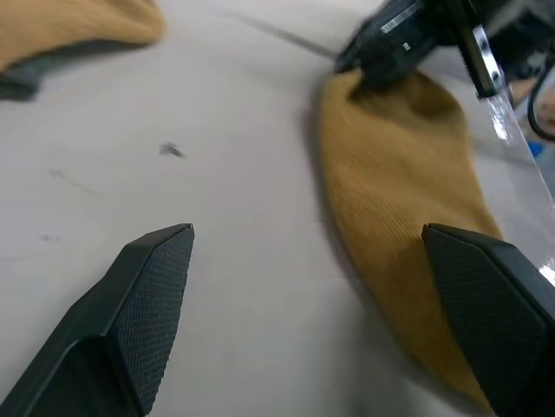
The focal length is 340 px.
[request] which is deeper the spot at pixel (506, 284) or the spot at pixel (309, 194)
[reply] the spot at pixel (309, 194)
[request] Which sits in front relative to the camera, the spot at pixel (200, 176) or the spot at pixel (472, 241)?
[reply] the spot at pixel (472, 241)
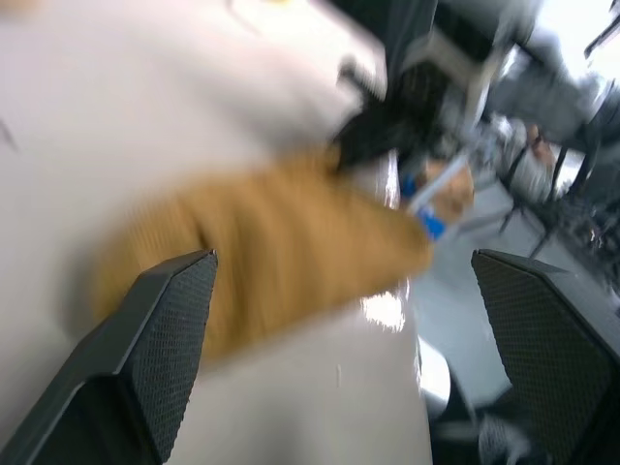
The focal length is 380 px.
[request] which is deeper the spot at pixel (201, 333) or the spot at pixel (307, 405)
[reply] the spot at pixel (307, 405)
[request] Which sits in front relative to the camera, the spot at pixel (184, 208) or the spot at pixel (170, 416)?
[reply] the spot at pixel (170, 416)
